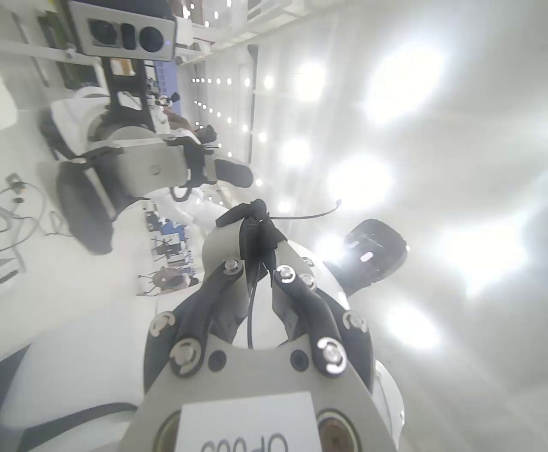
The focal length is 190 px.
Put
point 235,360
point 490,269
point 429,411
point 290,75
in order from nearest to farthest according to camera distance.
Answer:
point 235,360 → point 490,269 → point 429,411 → point 290,75

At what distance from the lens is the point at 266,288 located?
0.42 meters

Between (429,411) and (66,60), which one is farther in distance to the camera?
(429,411)

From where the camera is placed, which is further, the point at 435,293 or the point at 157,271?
the point at 157,271

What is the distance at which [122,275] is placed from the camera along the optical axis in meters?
2.91

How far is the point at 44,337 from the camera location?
33.9cm

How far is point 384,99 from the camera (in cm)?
289.7

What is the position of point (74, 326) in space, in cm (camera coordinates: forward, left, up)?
(35.3, 35.1, -18.9)

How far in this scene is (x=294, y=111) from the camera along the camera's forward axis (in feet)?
14.42

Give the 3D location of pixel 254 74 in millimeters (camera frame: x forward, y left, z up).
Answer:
(5204, 250, 4087)

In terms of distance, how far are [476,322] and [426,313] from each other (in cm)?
53.5

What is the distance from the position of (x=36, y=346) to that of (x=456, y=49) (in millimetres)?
4023

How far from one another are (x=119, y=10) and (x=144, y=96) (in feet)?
0.27

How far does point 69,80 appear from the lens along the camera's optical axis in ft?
6.80

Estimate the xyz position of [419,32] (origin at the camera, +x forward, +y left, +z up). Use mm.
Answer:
(2504, -2044, 2524)

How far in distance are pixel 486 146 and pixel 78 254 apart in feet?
14.64

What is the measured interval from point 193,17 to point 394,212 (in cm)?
715.6

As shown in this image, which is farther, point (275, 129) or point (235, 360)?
point (275, 129)

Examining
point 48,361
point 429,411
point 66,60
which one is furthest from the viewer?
point 429,411

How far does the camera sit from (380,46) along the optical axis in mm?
2838

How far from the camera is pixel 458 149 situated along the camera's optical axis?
2.36m

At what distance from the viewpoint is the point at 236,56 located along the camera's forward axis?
216.21 inches

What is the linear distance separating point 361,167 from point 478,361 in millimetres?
3215
